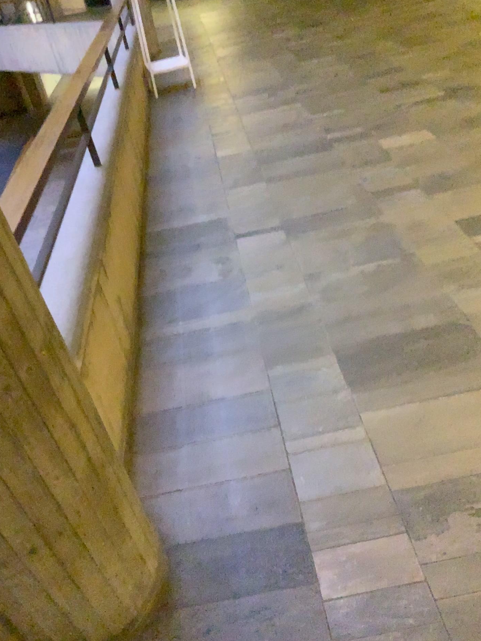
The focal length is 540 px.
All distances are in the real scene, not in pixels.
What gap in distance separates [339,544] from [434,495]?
13.9 inches

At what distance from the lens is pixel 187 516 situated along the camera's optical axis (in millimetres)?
1859

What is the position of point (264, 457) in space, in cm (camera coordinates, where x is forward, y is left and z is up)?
(201, -9, -50)

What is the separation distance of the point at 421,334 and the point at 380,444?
0.65 metres

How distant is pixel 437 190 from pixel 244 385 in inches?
79.4

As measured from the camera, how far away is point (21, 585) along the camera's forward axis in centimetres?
127

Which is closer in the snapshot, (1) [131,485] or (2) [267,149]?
(1) [131,485]

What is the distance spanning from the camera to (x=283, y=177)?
158 inches

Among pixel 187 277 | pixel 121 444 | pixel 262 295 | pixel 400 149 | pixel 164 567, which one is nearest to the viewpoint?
pixel 164 567

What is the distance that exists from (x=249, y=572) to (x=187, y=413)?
75 cm

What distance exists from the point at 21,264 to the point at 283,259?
2156 millimetres

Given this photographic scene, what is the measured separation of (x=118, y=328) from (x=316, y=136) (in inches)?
123

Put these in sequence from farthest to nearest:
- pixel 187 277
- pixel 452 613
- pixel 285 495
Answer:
pixel 187 277, pixel 285 495, pixel 452 613

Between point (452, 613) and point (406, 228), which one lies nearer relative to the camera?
point (452, 613)

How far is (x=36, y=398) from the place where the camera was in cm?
111

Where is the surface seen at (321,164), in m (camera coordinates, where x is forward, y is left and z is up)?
(4.10, -0.61, 1.18)

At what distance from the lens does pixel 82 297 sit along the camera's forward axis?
2225 millimetres

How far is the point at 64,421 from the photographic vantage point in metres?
1.19

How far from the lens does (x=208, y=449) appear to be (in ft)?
6.84

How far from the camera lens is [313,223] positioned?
3378 millimetres

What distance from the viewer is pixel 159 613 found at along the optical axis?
1592 millimetres

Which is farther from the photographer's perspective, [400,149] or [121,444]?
[400,149]

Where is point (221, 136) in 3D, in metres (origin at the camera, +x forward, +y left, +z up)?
(4.95, 0.17, 1.68)
